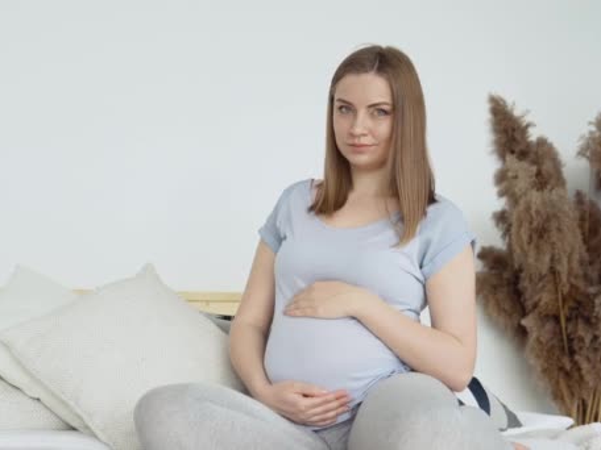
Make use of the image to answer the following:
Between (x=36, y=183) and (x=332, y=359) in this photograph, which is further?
(x=36, y=183)

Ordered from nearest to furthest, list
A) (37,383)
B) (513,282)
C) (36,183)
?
(37,383) → (36,183) → (513,282)

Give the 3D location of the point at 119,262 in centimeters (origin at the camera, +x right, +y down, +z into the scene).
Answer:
(-52, 11, 282)

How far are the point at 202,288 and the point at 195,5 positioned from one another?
863 mm

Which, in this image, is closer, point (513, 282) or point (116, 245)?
point (116, 245)

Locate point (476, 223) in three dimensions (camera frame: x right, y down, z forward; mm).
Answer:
(623, -7, 3481)

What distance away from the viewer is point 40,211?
274 cm

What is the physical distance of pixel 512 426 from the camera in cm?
223

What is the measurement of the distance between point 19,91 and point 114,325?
100 cm

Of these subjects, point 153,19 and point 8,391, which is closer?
point 8,391

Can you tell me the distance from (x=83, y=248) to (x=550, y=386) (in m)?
1.63

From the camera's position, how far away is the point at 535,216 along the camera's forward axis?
3.16 meters

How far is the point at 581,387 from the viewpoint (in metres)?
3.28

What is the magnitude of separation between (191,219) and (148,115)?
1.09 feet

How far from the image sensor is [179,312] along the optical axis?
2.14m

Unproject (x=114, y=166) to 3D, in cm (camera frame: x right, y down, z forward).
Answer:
(-54, -17, 284)

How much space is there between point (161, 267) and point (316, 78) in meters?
0.81

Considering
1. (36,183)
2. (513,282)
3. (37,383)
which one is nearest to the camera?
(37,383)

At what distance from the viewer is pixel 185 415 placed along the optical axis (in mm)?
1462

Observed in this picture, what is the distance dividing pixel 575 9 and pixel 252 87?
54.5 inches

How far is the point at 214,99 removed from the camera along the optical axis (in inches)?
118

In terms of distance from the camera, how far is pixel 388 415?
1.46 m

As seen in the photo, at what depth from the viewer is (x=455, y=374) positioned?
5.69 ft
